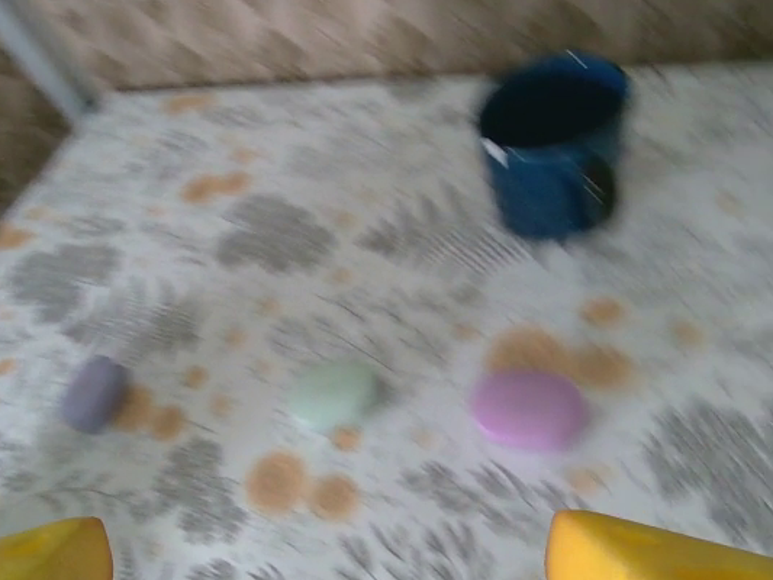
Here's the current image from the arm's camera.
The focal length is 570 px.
* **the purple pebble at (93, 396) distance along gripper axis (metres):** 0.297
* **TCP lateral offset to the purple pebble at (93, 396) (metres):** 0.172 to the left
